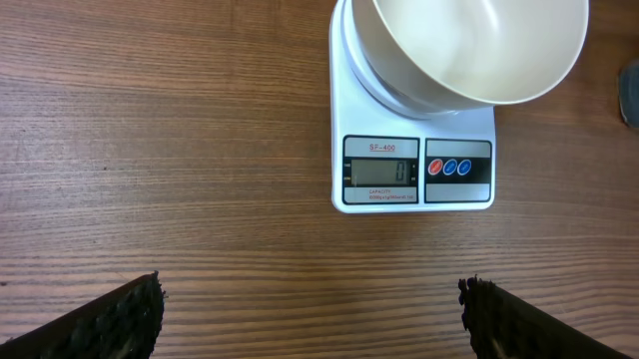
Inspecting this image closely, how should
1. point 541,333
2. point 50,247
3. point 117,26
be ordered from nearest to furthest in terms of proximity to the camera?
point 541,333, point 50,247, point 117,26

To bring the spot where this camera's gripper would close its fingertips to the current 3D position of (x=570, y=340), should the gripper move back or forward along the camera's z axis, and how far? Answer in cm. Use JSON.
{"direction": "back", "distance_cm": 3.3}

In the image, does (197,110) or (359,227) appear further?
(359,227)

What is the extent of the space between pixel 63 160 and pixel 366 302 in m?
0.254

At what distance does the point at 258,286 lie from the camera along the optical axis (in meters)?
0.252

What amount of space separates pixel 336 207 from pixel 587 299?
0.288 metres

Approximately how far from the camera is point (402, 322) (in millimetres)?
278

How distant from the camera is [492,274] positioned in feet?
0.996

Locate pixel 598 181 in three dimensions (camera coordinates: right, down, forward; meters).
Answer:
(0.301, 0.002, 0.346)

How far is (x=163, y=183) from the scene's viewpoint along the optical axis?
24.2 cm

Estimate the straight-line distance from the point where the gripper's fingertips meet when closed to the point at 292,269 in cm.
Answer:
16.9

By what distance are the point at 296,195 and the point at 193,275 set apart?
9.8 centimetres

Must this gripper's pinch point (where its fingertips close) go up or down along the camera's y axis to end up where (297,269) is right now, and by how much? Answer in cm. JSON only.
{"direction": "down", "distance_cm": 3.8}

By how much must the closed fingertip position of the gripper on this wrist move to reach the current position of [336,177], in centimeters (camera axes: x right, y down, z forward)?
(1.4, -3.6, 16.0)

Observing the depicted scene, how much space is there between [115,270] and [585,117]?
472mm

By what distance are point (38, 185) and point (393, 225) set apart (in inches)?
10.60

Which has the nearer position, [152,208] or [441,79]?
[152,208]

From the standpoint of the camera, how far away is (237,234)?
251 millimetres

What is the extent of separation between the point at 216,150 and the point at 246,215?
2.23 inches

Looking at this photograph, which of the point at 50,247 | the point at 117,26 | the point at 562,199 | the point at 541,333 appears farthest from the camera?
the point at 562,199

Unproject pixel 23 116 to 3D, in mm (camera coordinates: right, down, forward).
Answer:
(-207, -45, 224)

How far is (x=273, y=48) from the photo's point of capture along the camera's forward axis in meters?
0.272

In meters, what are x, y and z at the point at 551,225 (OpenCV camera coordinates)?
(0.235, 0.046, 0.326)

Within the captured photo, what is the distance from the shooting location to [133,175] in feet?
0.779

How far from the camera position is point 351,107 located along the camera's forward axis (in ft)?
0.849

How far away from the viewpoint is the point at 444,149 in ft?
0.911

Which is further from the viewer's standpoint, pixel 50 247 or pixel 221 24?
pixel 221 24
